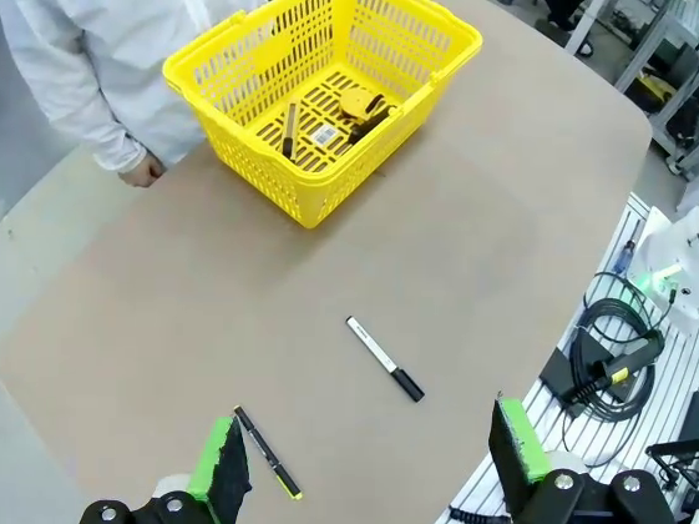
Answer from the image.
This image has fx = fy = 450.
Length of the straight line joining point (689, 399) and point (664, 80)? (Unit: centimetres) Answer in a sentence.
Measured point to point, point (689, 399) and point (664, 80) are 226.5 centimetres apart.
I want to know how far point (689, 399) is from the camera. (Unit: centimetres) Answer in a sentence.
Point (689, 399) sits 73.6 centimetres from the camera.
Find the depth of point (95, 150). (Unit: centimetres) Answer in a sentence.
Looking through the camera, point (95, 150) is about 74.0 centimetres away.
how about point (664, 80), is it farther than 100 centimetres from the camera
Write 1 for yes and 0 for no.
1
Quick one: depth of point (561, 317)? (Unit: centimetres) Answer in a sentence.
Relative to the camera, point (561, 317) sits at a depth of 61.2 centimetres.
